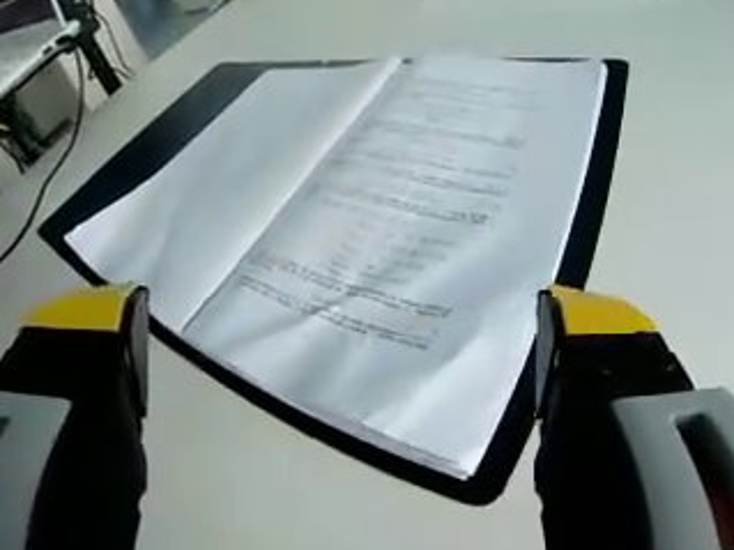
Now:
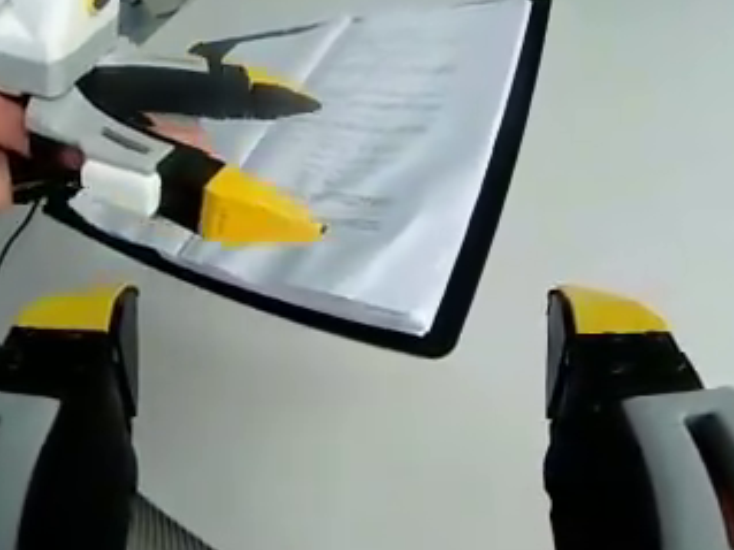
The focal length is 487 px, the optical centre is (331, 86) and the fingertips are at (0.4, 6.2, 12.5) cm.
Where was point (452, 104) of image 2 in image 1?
[519, 191]
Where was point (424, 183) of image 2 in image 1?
[482, 292]
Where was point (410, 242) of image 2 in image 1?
[462, 371]
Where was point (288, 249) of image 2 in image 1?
[317, 354]
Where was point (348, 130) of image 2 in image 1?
[393, 207]
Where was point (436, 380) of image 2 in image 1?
[478, 525]
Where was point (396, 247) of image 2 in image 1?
[446, 376]
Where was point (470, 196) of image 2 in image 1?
[536, 316]
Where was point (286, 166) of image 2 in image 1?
[317, 243]
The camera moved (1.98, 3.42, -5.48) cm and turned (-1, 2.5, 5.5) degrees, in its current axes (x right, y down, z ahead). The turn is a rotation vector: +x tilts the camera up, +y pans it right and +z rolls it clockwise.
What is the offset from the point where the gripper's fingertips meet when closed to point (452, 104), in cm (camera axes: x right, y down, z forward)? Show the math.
In image 1: (519, 191)
Lens distortion: too large to triangulate
Depth ≈ 32.3 cm
Right of the camera ≈ 8.2 cm
Down from the camera ≈ 1.2 cm
From the fingertips = (right, down, depth) - fingertips = (8.2, 1.2, 32.3) - (0.4, 6.2, 12.5) = (7.8, -5.0, 19.8) cm
Between the fingers? no
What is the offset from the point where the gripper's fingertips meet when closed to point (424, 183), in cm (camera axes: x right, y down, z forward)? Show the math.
In image 1: (482, 292)
Lens distortion: too large to triangulate
Depth ≈ 26.9 cm
Right of the camera ≈ 5.3 cm
Down from the camera ≈ 5.5 cm
From the fingertips = (right, down, depth) - fingertips = (5.3, 5.5, 26.9) - (0.4, 6.2, 12.5) = (4.9, -0.7, 14.4) cm
Between the fingers? no
